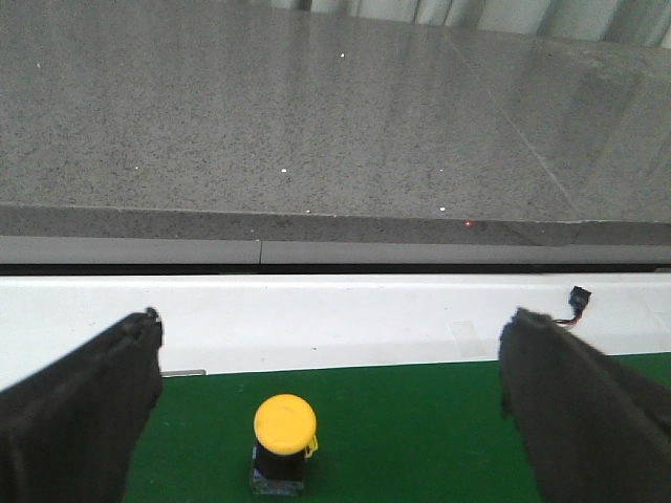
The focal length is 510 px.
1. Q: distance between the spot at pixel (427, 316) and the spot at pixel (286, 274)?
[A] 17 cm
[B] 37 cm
[A]
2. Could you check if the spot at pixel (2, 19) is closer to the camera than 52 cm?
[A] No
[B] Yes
[A]
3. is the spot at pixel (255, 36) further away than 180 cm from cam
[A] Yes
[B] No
[B]
